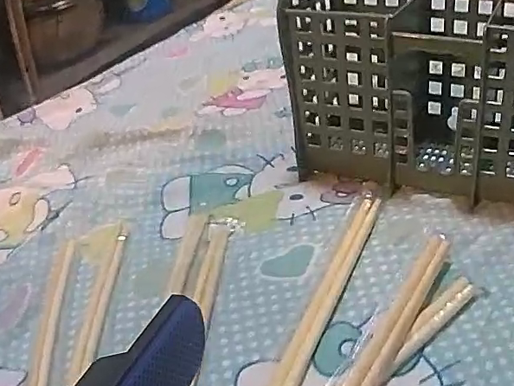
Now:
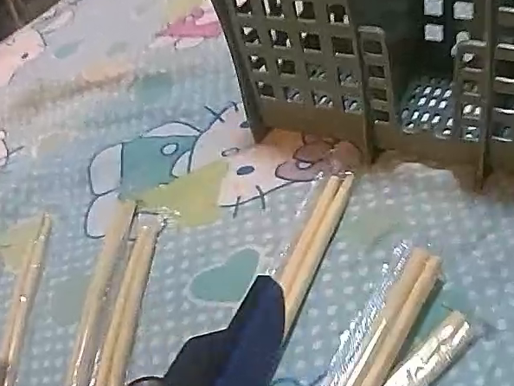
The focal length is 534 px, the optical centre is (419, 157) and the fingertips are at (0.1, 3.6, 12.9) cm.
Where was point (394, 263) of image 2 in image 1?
[415, 251]
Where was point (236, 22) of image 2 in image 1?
[299, 84]
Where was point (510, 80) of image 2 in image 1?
[494, 127]
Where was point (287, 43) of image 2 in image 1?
[336, 102]
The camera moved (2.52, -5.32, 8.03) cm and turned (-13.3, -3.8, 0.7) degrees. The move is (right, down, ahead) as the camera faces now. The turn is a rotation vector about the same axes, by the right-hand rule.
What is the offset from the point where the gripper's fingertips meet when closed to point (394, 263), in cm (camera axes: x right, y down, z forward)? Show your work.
In image 1: (415, 251)
Lens distortion: small
With the camera's turn undone = (415, 251) rotated by (13.3, 3.8, -0.7) degrees = (451, 126)
Shift in y = 126 - 263 = -137 px
Pixels from centre = 126 - 157 = -31 px
Depth = (focal length * move down - pixels from centre * move ahead) / shift = (534 * (-5.32) - (-31) * 8.03) / (-137) = (-2840.88 - (-248.93)) / (-137) = -2591.95 / (-137) = 18.9 cm
Right of the camera = (x - centre x) * depth / focal length = (394 - 419) * 18.9 / 534 = -0.9 cm
Down from the camera = (y - centre y) * depth / focal length = (263 - 157) * 18.9 / 534 = 3.8 cm
From the fingertips = (right, down, depth) - fingertips = (-0.9, 3.8, 18.9) - (0.1, 3.6, 12.9) = (-1.0, 0.2, 6.0) cm
Would the fingertips close on that exact spot? no
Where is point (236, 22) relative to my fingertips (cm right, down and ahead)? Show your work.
In image 1: (299, 84)
Lens distortion: too large to triangulate
Depth: about 20.7 cm
Right of the camera: about -7.6 cm
Down from the camera: about -5.6 cm
From the fingertips = (right, down, depth) - fingertips = (-7.6, -5.6, 20.7) - (0.1, 3.6, 12.9) = (-7.7, -9.2, 7.8) cm
Would the fingertips close on that exact spot? no
